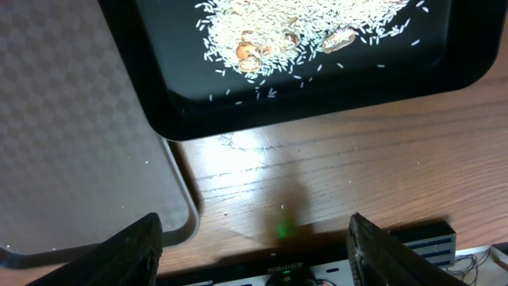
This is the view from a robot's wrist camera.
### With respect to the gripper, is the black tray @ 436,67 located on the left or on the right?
right

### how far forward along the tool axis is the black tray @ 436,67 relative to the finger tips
around 0.162 meters

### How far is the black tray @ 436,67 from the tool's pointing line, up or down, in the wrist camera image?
0.038 meters up

